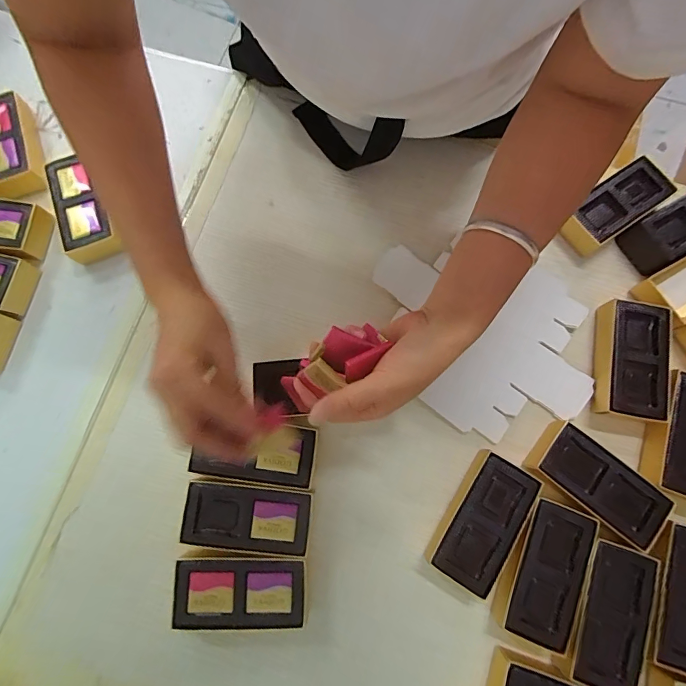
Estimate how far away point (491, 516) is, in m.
0.344
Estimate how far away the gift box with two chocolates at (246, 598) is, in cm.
34.7
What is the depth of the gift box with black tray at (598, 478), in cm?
36.7
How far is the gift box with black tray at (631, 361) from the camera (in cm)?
38.9
